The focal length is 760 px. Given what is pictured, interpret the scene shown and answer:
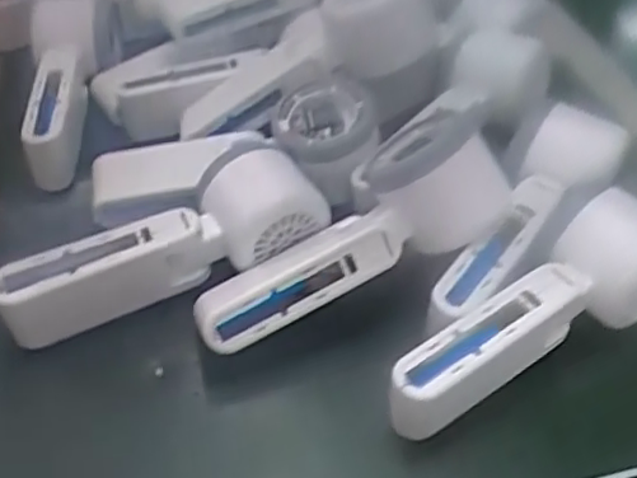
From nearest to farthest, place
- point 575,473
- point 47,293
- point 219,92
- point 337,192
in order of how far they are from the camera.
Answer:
point 575,473 < point 47,293 < point 337,192 < point 219,92

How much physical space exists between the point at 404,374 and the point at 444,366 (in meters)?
0.017

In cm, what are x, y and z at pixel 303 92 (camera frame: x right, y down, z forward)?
(-0.9, -8.4, 43.3)

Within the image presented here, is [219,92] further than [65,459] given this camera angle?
Yes

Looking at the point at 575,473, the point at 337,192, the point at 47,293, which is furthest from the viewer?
the point at 337,192

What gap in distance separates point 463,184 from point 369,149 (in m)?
0.065

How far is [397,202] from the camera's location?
14.50 inches

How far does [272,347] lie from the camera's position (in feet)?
1.192

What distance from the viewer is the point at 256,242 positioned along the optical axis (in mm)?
377

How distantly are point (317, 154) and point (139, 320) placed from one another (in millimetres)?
130

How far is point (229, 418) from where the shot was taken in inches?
14.07

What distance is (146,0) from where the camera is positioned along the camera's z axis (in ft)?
1.673

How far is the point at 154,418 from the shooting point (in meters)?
0.360

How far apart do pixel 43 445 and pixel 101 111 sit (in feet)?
0.787

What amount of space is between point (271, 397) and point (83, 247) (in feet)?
0.388

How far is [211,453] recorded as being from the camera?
1.126ft

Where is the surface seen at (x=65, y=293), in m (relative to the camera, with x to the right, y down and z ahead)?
(-0.122, 0.026, 0.361)

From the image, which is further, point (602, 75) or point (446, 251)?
point (602, 75)

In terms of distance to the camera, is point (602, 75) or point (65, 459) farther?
point (602, 75)

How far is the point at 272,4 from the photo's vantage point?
48.6 centimetres

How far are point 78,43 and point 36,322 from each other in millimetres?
208

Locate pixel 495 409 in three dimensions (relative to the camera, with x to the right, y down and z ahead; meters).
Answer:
(0.081, 0.079, 0.352)

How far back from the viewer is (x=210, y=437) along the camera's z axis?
1.148ft
